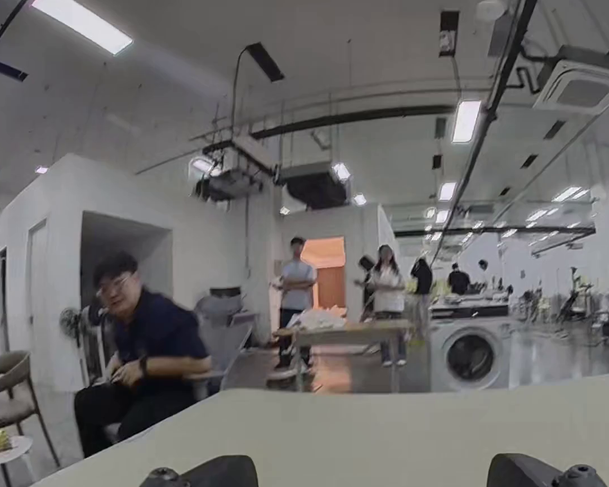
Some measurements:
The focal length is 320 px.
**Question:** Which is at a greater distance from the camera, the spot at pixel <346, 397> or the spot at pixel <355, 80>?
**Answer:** The spot at pixel <355, 80>

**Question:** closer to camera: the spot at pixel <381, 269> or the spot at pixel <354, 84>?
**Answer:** The spot at pixel <381, 269>

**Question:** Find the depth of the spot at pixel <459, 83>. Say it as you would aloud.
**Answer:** Five hundred sixty-three centimetres

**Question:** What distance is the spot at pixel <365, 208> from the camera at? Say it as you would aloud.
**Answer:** Seven hundred forty-eight centimetres

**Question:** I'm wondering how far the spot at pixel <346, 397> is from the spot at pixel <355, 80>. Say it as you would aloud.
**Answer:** Six hundred fifty-four centimetres

